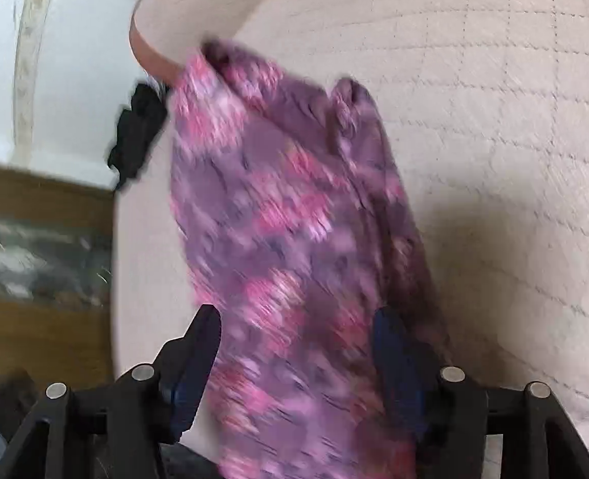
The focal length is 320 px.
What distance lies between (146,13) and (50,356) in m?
1.245

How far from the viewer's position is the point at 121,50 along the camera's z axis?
0.758m

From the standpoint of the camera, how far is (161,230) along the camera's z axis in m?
0.539

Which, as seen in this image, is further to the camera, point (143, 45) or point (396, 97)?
point (143, 45)

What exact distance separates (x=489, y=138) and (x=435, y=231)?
0.206 ft

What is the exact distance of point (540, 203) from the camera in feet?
0.390

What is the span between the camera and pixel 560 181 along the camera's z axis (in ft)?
0.364

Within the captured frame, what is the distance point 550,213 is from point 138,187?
84.2 cm

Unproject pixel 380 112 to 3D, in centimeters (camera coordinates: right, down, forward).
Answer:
(6.4, -9.3, 21.4)

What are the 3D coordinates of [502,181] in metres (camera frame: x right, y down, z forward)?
(0.109, -0.029, 0.137)

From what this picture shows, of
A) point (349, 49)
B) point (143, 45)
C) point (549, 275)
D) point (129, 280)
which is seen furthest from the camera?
point (129, 280)

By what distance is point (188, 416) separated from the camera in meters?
0.071

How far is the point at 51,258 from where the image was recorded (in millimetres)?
1044

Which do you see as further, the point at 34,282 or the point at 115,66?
the point at 34,282

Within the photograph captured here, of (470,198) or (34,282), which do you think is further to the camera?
(34,282)

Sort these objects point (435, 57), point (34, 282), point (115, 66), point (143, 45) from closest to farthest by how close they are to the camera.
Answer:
point (435, 57) < point (143, 45) < point (115, 66) < point (34, 282)

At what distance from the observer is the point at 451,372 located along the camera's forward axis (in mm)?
73

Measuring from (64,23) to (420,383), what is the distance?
3.736ft

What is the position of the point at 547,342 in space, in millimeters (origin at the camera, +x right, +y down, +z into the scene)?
(117, 50, 105)

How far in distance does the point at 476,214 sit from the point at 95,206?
1.507 metres

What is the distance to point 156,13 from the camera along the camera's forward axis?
0.493 meters

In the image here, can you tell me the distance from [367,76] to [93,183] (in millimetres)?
1432

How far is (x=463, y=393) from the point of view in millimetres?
64
